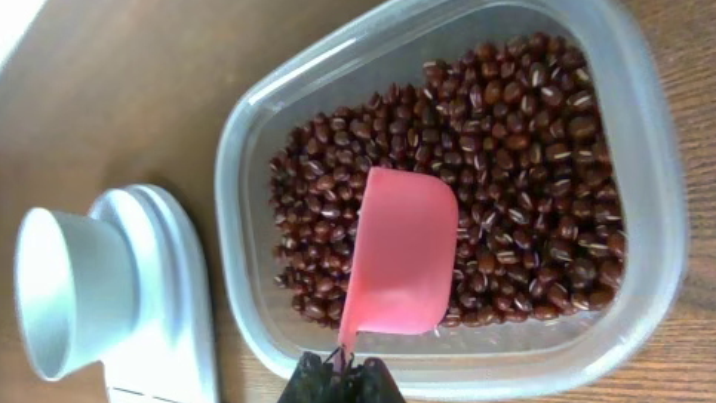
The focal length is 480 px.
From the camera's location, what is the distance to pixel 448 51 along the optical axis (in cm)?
15.9

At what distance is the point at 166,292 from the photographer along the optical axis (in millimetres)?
321

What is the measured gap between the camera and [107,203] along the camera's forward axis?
1.186 feet

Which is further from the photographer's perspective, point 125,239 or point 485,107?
point 125,239

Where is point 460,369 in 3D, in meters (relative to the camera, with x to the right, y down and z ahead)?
(0.029, 0.048, 0.137)

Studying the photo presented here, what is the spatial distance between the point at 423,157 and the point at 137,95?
1.115 ft

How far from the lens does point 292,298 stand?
204 millimetres

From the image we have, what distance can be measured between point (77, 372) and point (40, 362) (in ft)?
0.660

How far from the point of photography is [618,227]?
13.5cm

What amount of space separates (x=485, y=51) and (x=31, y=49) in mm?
682

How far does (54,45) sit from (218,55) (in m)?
0.359

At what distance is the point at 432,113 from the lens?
0.575 ft

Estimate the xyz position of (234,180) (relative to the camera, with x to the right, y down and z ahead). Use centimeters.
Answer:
(-5.2, -0.9, 20.4)

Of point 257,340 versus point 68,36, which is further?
point 68,36

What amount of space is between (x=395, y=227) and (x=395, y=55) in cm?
7.4

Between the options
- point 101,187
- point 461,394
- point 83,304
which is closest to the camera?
point 461,394

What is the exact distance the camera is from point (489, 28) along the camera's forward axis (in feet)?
0.476

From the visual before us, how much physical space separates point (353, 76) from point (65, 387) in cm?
56.4

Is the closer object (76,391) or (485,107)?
(485,107)

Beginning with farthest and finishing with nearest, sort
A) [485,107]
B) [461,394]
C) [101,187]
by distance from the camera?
[101,187] → [485,107] → [461,394]

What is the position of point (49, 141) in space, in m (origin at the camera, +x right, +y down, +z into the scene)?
(-0.375, -0.073, 0.577)

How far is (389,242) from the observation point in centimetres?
11.3

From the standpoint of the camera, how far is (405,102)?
18.0 cm
